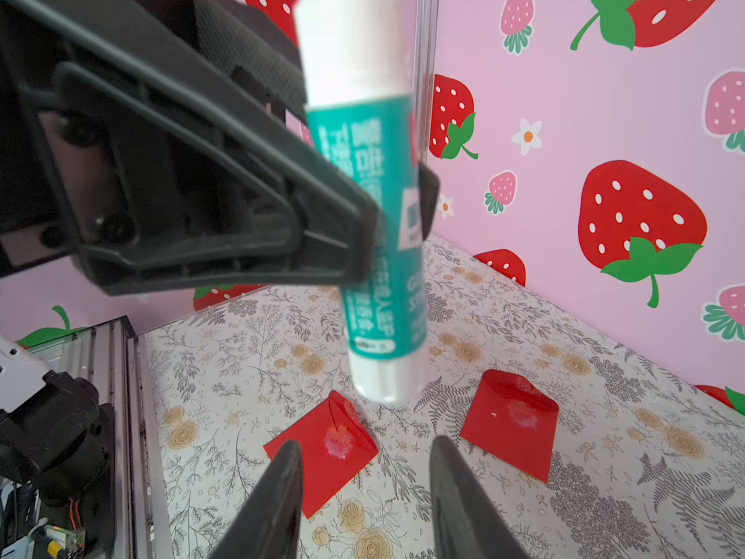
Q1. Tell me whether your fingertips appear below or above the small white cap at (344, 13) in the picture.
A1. Below.

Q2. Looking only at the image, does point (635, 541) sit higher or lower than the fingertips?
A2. Lower.

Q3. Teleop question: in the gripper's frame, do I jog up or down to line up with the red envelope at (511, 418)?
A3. Down.

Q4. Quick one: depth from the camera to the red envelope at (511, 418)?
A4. 45.9 cm.

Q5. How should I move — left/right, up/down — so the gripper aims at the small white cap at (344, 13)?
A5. 0.4 cm to the left and 9.9 cm up.

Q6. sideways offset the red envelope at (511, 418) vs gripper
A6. 19.9 cm to the right.

